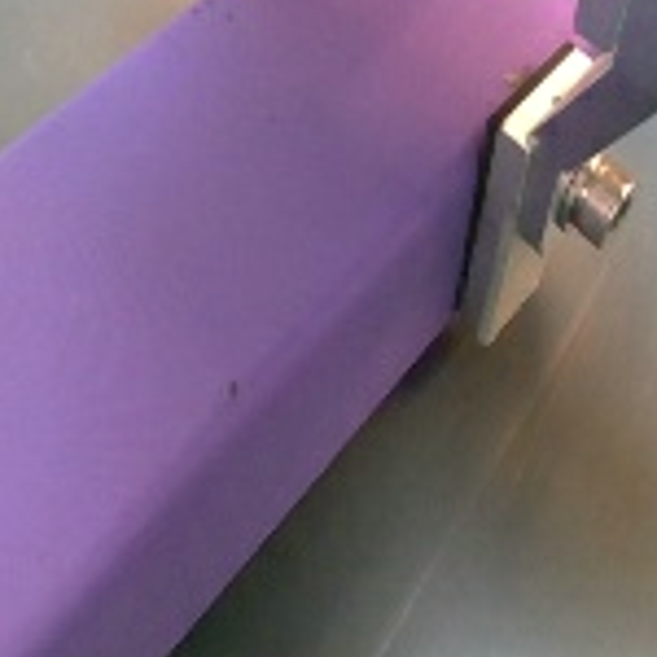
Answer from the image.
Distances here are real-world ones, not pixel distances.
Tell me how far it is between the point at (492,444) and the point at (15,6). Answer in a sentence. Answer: Taking depth into account, the point at (492,444) and the point at (15,6) are 168 millimetres apart.
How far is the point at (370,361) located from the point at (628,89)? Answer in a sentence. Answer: From the point at (370,361) to the point at (628,89) it is 55 millimetres.
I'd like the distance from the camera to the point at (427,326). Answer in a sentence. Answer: The distance from the camera to the point at (427,326) is 141 millimetres.
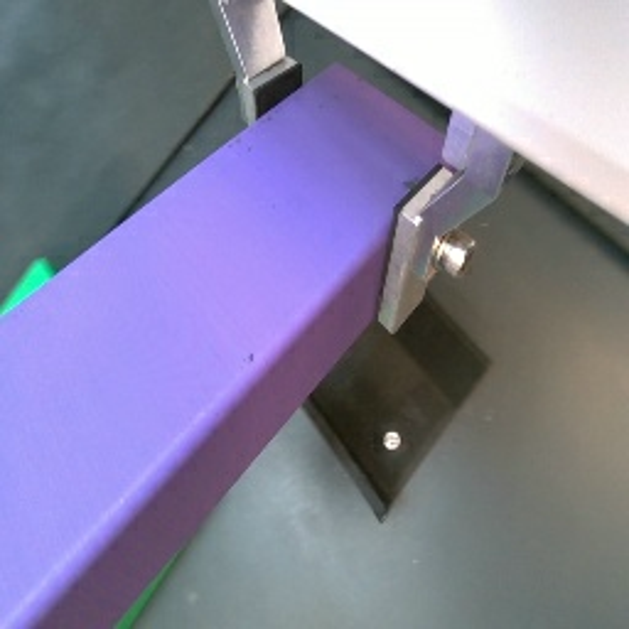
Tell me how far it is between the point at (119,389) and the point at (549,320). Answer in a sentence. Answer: Taking depth into account, the point at (119,389) and the point at (549,320) are 299 millimetres apart.
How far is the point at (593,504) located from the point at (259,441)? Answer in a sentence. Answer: From the point at (593,504) to the point at (259,441) it is 258 millimetres.
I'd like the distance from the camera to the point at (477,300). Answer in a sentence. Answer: The distance from the camera to the point at (477,300) is 303 millimetres.
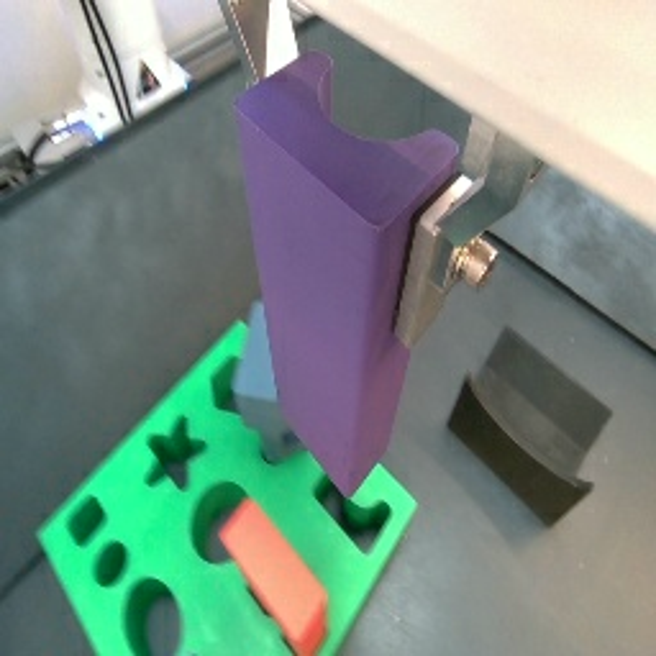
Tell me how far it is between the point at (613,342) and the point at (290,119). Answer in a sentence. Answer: Taking depth into account, the point at (613,342) and the point at (290,119) are 508 millimetres apart.
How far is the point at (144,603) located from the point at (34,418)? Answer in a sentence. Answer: From the point at (144,603) to the point at (34,418) it is 162 millimetres.
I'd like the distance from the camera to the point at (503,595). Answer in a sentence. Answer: The distance from the camera to the point at (503,595) is 355 millimetres.
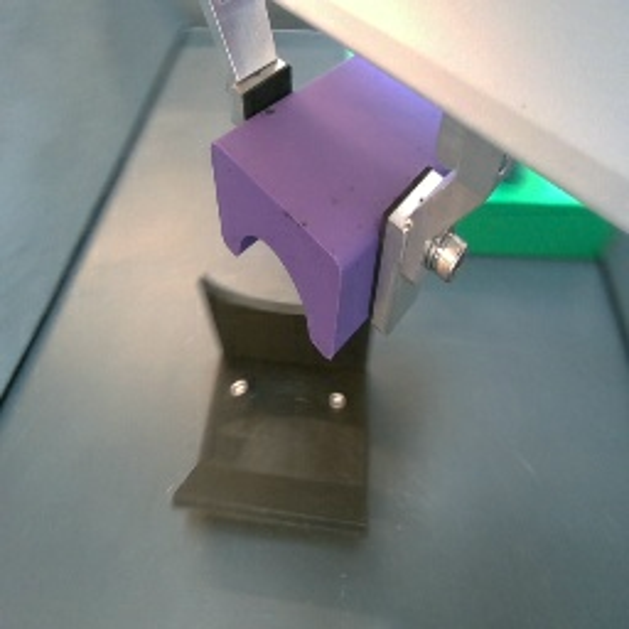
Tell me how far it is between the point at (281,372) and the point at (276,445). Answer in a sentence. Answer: Taking depth into account, the point at (281,372) and the point at (276,445) are 46 millimetres apart.
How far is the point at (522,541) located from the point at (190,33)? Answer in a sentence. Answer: From the point at (522,541) to the point at (190,33) it is 620 millimetres.
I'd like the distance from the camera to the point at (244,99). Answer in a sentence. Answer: The distance from the camera to the point at (244,99) is 134 millimetres.
